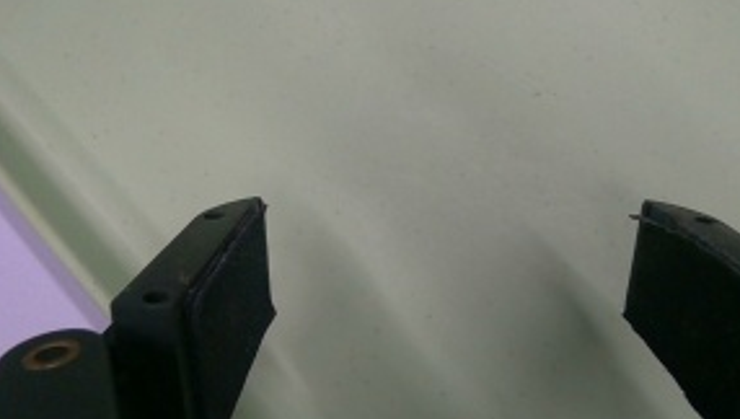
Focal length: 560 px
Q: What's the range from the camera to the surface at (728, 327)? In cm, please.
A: The surface at (728, 327) lies at roughly 7 cm from the camera.
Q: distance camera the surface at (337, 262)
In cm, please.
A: From the viewpoint of this photo, the surface at (337, 262) is 12 cm away.
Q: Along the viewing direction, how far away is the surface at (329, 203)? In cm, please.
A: The range from the camera to the surface at (329, 203) is 13 cm.
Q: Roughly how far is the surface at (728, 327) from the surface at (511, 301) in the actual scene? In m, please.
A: From the surface at (728, 327) to the surface at (511, 301) it is 0.05 m.
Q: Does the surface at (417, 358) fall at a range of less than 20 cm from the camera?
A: Yep
